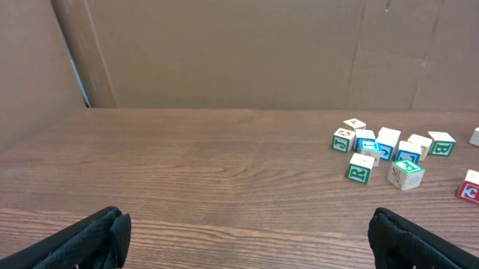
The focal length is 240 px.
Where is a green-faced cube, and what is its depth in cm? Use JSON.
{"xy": [443, 141], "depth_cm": 39.6}
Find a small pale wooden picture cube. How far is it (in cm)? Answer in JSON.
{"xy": [406, 172], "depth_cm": 33.0}
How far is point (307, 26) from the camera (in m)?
0.51
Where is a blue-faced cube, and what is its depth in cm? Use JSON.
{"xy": [370, 148], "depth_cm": 38.3}
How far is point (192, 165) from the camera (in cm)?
42.2
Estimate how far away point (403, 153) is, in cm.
37.7
